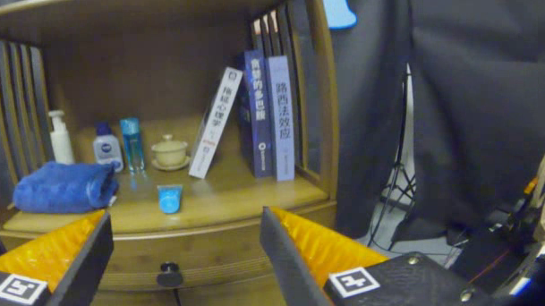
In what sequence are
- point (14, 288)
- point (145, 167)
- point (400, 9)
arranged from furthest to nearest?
point (400, 9) > point (145, 167) > point (14, 288)

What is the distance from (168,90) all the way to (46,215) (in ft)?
1.413

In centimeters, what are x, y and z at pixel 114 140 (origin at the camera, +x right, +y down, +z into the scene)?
(-33.9, -2.4, 57.2)

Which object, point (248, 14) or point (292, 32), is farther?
point (248, 14)

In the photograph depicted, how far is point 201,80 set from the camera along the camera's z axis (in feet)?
2.208

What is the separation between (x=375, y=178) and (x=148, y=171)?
2.909 feet

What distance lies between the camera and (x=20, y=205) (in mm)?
337

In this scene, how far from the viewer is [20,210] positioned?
14.03 inches

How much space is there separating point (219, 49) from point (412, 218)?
4.168 feet

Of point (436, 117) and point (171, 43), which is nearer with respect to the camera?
point (171, 43)

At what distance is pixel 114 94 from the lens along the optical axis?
598mm

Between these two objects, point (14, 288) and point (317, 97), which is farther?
point (317, 97)

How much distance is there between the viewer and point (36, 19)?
0.944ft

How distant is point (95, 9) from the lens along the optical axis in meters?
0.326

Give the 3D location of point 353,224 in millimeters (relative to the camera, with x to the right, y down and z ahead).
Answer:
(367, 357, 1211)

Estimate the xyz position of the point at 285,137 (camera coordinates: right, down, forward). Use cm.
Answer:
(2.4, -3.0, 51.6)

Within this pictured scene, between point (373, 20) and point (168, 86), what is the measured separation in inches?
29.37

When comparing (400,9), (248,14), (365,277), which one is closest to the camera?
(365,277)

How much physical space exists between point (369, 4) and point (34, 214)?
45.52 inches

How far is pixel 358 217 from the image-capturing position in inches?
47.61

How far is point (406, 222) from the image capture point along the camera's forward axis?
134.1cm

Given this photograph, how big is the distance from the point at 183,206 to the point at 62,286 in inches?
15.73

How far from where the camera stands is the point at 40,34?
37.7cm
